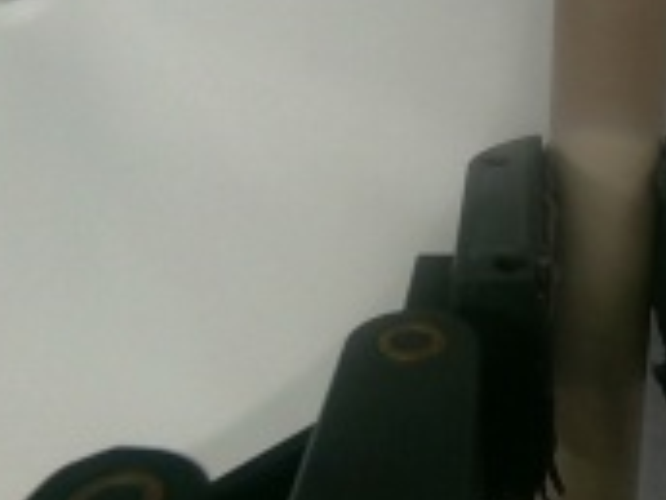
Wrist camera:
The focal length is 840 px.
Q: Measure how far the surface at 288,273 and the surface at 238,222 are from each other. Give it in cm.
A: My estimate is 1.2 centimetres.
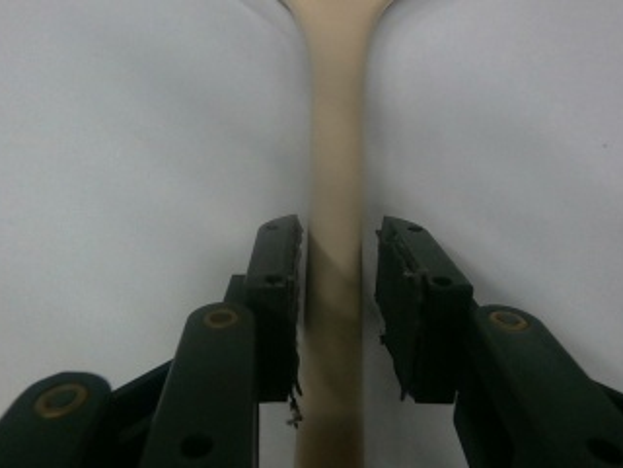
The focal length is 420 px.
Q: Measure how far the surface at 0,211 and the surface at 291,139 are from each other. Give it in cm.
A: My estimate is 8.4 centimetres.
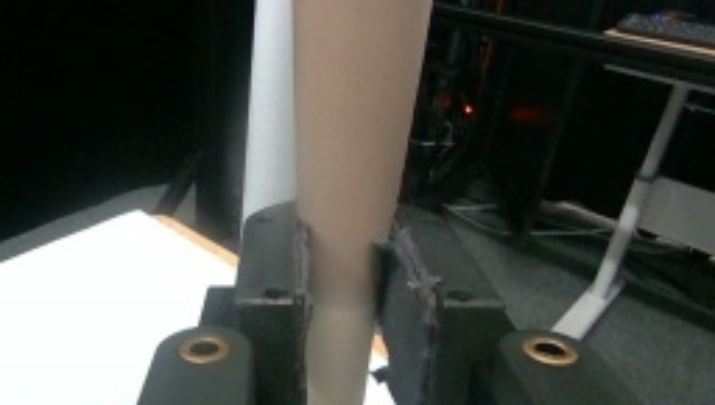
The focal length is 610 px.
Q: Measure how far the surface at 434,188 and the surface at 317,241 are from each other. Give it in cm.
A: My estimate is 214.3 centimetres.
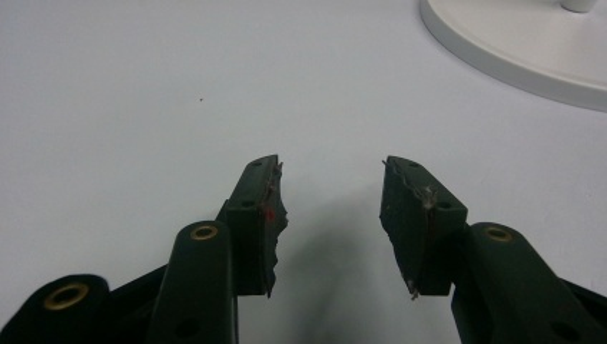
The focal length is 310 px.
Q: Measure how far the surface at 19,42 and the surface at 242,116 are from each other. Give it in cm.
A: My estimate is 18.3 centimetres.
